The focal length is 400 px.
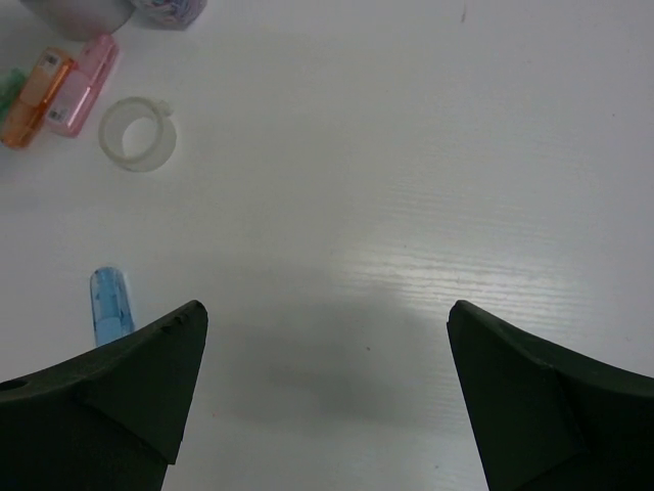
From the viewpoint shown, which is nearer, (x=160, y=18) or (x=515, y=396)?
(x=515, y=396)

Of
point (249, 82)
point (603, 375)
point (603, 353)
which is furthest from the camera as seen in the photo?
point (249, 82)

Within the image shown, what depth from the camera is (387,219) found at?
0.890ft

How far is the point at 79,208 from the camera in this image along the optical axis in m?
0.298

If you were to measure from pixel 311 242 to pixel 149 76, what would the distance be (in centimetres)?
18.2

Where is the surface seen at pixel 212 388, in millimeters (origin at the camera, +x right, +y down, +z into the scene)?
(-81, 95, 271)

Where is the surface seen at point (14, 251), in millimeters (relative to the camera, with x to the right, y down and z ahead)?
(-239, 2, 300)

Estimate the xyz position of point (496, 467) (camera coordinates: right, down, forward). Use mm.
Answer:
(44, 59, 107)

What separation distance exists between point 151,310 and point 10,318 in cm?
11.1

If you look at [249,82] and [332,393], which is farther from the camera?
[249,82]

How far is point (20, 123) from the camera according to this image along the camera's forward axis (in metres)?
0.302

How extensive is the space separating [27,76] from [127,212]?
0.481 feet

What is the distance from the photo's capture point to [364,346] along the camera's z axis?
26.3 centimetres

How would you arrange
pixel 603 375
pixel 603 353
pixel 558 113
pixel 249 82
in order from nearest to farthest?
pixel 603 375
pixel 603 353
pixel 558 113
pixel 249 82

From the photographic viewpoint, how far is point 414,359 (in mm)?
259

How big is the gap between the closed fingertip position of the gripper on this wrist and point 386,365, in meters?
0.129

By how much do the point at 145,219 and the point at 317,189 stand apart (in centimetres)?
12.7

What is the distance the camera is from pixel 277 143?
28.7 centimetres

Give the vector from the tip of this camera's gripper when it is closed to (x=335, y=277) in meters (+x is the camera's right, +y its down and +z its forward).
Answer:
(0.004, -0.003, 0.122)

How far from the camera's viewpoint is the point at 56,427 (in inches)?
2.65

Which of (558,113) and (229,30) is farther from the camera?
(229,30)

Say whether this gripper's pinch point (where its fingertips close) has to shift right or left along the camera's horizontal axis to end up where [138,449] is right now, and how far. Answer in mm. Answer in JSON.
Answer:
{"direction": "left", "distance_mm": 44}

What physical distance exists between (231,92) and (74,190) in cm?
14.0

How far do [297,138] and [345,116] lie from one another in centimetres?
3.7

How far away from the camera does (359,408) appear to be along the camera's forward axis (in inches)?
10.19

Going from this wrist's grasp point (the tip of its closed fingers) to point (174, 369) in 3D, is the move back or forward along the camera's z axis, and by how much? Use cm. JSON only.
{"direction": "back", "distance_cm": 3.2}

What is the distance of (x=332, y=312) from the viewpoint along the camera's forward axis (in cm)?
26.8
